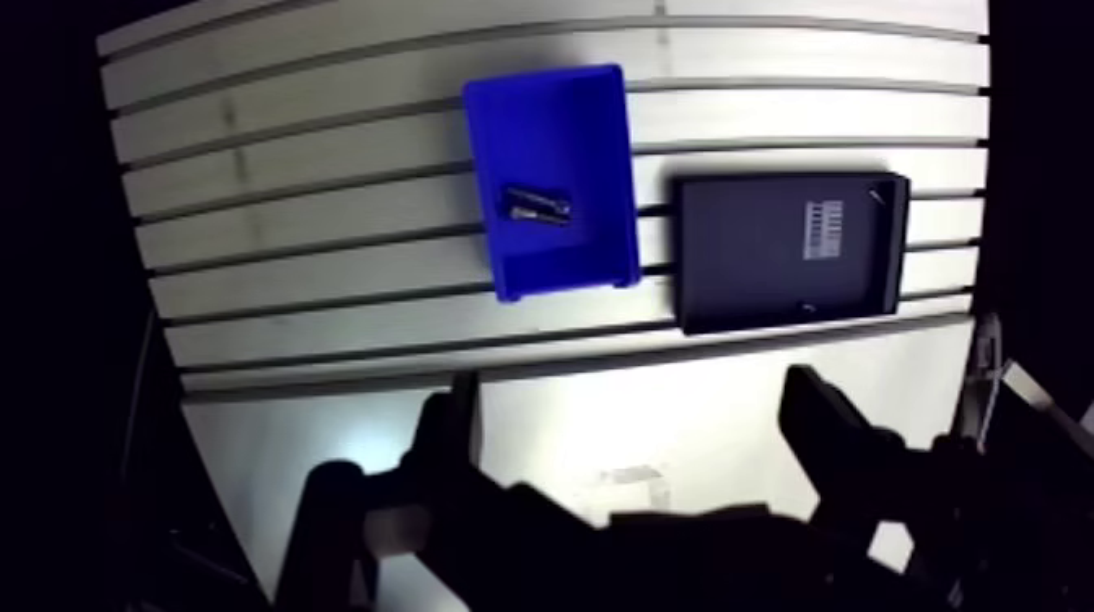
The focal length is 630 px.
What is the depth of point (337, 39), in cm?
43.1
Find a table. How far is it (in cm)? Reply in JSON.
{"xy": [293, 228], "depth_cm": 48.7}
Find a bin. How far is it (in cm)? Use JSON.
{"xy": [562, 269], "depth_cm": 48.1}
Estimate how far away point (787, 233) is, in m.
0.488
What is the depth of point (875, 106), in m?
0.451
